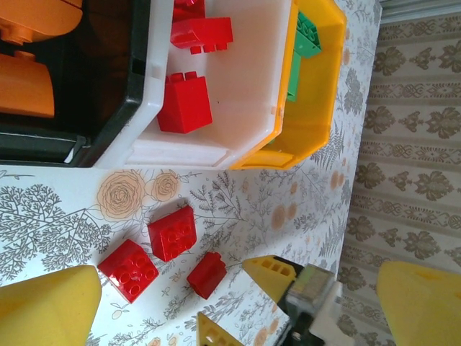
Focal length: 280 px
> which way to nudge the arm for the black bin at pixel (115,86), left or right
Left
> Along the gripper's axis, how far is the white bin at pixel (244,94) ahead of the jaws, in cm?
17.2 cm
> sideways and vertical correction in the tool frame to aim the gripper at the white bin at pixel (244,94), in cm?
Right 0.7 cm, then up 2.9 cm
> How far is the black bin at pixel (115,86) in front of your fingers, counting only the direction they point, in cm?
7.2 cm
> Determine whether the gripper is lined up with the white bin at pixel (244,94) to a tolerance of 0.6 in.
No
